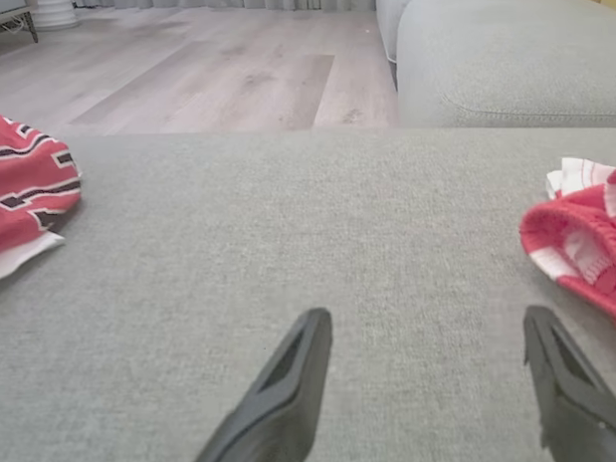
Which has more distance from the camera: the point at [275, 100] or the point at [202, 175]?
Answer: the point at [275, 100]
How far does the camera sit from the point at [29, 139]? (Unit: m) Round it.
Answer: about 0.3 m
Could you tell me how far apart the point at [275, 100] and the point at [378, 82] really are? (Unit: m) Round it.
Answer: about 0.4 m
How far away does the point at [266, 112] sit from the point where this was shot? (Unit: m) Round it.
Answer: about 1.7 m
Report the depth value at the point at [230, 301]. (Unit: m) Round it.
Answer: about 0.2 m
